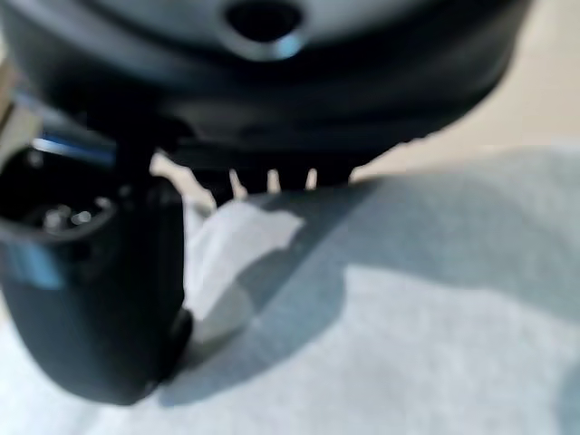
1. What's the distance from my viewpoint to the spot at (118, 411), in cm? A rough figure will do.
Around 13 centimeters.
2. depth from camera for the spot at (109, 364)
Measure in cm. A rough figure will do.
About 8 centimeters from the camera.
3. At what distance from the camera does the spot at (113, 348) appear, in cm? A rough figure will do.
8 centimeters, roughly.
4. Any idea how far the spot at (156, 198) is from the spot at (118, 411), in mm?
I get 121 millimeters.
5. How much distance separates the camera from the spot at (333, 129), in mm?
Roughly 64 millimeters.
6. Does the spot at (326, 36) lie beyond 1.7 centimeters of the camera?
yep
